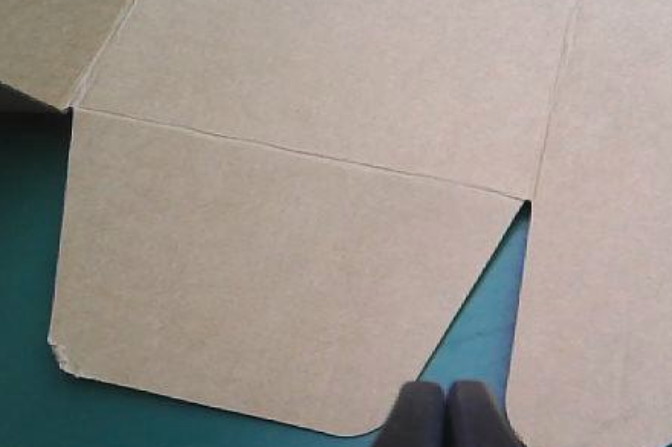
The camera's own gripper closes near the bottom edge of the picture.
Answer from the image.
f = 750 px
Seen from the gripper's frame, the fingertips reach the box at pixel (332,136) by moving 38 millimeters left, 14 millimeters up and 154 millimeters forward.
